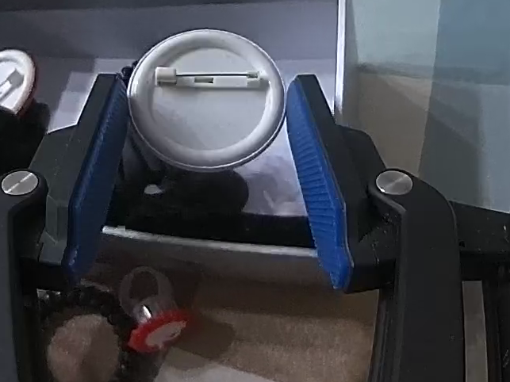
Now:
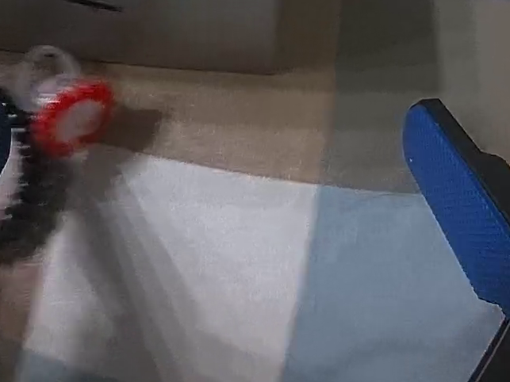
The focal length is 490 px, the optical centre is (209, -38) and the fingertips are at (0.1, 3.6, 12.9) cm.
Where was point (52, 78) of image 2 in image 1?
[148, 297]
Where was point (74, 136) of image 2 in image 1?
[161, 341]
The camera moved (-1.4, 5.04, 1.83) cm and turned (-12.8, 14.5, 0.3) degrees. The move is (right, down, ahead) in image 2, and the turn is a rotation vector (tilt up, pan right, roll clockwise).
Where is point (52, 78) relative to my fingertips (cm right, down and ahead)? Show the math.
In image 1: (148, 297)
Lens distortion: too large to triangulate
Estimated depth ≈ 12.7 cm
Right of the camera ≈ -4.3 cm
Down from the camera ≈ 3.2 cm
Offset = (right, down, depth) − fingertips = (-4.3, 3.2, 12.7) − (0.1, 3.6, 12.9) = (-4.4, -0.4, -0.2) cm
Is that point where the fingertips would close? maybe
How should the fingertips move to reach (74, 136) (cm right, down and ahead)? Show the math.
In image 1: (161, 341)
Lens distortion: too large to triangulate
Estimated depth ≈ 11.9 cm
Right of the camera ≈ -3.5 cm
Down from the camera ≈ 4.6 cm
Offset = (right, down, depth) − fingertips = (-3.5, 4.6, 11.9) − (0.1, 3.6, 12.9) = (-3.6, 1.0, -1.0) cm
Is that point where the fingertips would close? maybe
